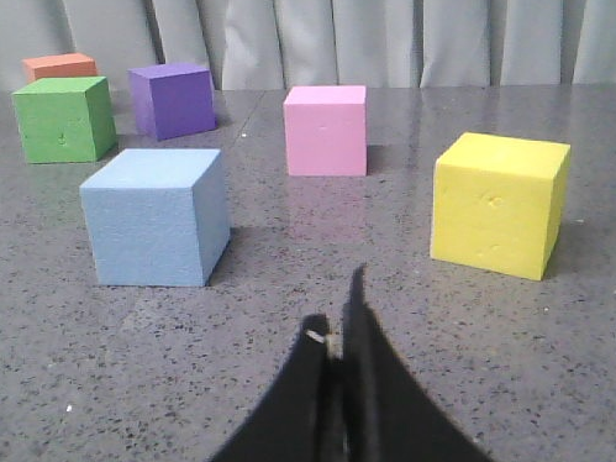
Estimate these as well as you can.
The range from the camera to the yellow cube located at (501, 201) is 31.6 cm.
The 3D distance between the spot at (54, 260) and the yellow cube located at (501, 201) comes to 26.0 cm.
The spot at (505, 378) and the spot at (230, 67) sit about 60.4 cm from each other.
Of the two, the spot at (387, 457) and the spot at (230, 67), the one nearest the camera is the spot at (387, 457).
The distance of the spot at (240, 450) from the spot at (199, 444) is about 17.1 cm.
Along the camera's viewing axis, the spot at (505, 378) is 25.6 cm out.
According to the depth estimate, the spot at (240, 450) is 7.3 cm from the camera.
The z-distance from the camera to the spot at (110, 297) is 33.0 cm.
